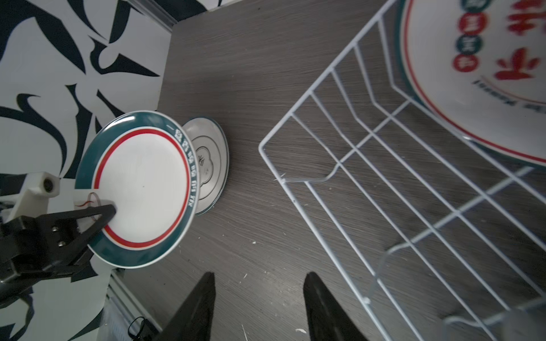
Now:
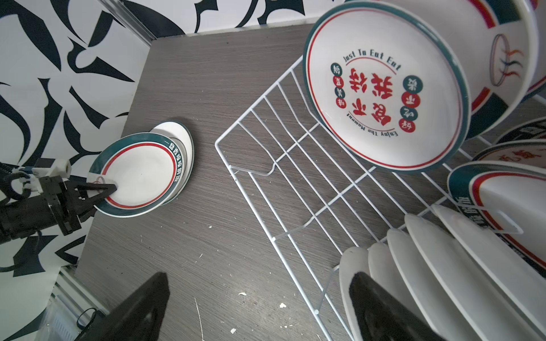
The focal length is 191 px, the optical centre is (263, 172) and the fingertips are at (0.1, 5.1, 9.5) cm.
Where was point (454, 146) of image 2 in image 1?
out of view
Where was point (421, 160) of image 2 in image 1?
out of view
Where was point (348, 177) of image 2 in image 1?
[470, 183]
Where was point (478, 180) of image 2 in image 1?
out of view
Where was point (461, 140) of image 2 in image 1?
out of view
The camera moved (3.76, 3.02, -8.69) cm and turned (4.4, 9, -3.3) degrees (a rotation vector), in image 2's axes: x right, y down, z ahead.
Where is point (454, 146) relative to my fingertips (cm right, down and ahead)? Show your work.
In image 1: out of view, so can't triangulate
Depth by eye ≈ 17.4 cm
Right of the camera ≈ 17.5 cm
Down from the camera ≈ -2.2 cm
Offset = (right, down, depth) - fingertips = (17.5, -2.2, 17.4) - (0.1, 5.1, 9.5) = (17.4, -7.3, 7.9) cm
Would the fingertips close on that exact spot? no
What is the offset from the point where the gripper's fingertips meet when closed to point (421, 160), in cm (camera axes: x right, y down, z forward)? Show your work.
In image 1: out of view, so can't triangulate
Depth by eye ≈ 21.1 cm
Right of the camera ≈ 17.6 cm
Down from the camera ≈ -1.2 cm
Offset = (right, down, depth) - fingertips = (17.6, -1.2, 21.1) - (0.1, 5.1, 9.5) = (17.5, -6.3, 11.6) cm
Would the fingertips close on that exact spot? no
